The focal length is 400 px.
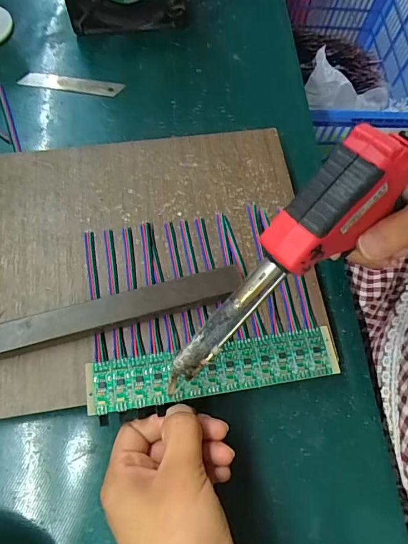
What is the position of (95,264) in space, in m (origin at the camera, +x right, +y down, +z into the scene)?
(-0.078, -0.005, 0.288)

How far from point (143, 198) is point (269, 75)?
7.95 inches

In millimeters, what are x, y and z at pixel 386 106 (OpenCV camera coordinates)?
(534, -484, 1169)

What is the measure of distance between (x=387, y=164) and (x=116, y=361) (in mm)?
197

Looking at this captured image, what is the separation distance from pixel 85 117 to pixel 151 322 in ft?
0.74

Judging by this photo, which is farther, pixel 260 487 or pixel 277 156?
pixel 277 156

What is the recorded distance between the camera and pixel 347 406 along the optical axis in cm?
28.8

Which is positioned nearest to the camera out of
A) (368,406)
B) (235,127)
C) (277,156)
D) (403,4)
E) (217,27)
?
(368,406)

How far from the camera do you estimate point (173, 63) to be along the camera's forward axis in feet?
1.37

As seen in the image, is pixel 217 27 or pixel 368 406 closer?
pixel 368 406

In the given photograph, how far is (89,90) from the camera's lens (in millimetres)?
395

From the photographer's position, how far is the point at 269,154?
33.2cm

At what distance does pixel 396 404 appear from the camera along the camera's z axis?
0.33 metres

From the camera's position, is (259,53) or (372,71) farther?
(372,71)

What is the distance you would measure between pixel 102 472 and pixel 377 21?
149.7cm

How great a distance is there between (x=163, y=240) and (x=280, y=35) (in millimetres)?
281

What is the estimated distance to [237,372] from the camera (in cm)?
26.5

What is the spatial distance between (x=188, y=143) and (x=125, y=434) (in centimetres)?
22.6

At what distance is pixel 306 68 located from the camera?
115.3 cm

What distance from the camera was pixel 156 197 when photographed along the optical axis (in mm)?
312

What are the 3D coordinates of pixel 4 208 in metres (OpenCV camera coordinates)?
(-0.151, -0.048, 0.302)

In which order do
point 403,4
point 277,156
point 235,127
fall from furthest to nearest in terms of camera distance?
point 403,4, point 235,127, point 277,156

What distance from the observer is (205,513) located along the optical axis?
19.9cm
